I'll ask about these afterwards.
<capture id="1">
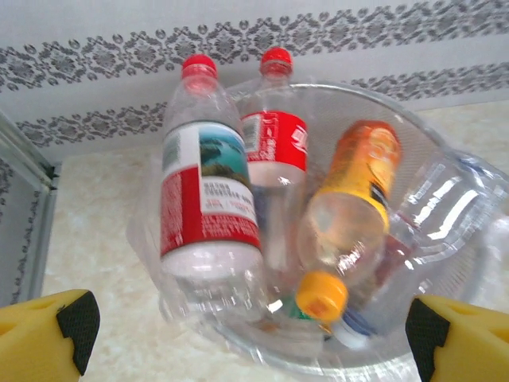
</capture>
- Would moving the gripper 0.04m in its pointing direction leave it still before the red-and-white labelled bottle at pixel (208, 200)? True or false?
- True.
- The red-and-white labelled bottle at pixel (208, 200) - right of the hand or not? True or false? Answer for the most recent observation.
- False.
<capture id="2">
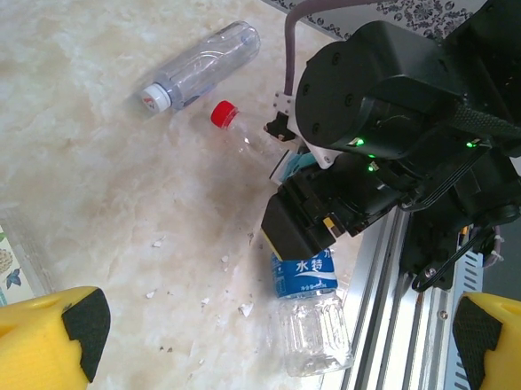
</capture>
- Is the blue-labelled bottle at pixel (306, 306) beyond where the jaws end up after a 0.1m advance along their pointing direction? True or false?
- True.
